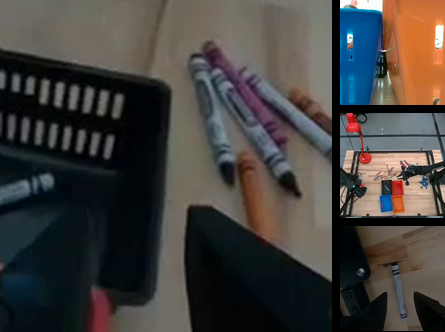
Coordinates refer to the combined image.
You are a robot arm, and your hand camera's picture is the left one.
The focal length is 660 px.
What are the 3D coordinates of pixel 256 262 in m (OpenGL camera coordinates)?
(0.011, -0.012, -0.086)

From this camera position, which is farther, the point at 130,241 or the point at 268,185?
the point at 268,185

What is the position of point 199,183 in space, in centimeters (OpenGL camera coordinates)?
(1.5, -0.8, -33.7)

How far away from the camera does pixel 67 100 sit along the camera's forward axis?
30.0 cm

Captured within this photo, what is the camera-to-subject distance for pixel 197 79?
0.377 meters

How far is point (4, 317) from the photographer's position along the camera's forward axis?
6.8 cm

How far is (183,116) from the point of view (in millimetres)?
364

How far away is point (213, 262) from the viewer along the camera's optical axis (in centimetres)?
9.1

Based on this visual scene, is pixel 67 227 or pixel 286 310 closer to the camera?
pixel 286 310

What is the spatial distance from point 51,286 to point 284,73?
34.6 cm

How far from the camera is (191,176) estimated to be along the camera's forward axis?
33.8 cm

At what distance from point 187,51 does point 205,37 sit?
2.0 cm

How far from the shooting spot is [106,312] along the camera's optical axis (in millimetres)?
218

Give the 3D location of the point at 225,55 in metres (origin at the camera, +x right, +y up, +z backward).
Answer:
(0.035, 0.067, -0.405)

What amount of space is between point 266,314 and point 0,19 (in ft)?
1.126

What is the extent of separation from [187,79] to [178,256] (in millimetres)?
118

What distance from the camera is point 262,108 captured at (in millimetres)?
371

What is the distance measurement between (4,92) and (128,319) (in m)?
0.115

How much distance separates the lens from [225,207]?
33.0 cm

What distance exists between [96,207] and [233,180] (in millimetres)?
73

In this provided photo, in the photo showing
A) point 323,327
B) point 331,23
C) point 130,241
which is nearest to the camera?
point 323,327

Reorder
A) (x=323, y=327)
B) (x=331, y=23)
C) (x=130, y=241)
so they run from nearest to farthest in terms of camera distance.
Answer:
(x=323, y=327), (x=130, y=241), (x=331, y=23)

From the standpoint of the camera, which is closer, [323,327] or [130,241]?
[323,327]
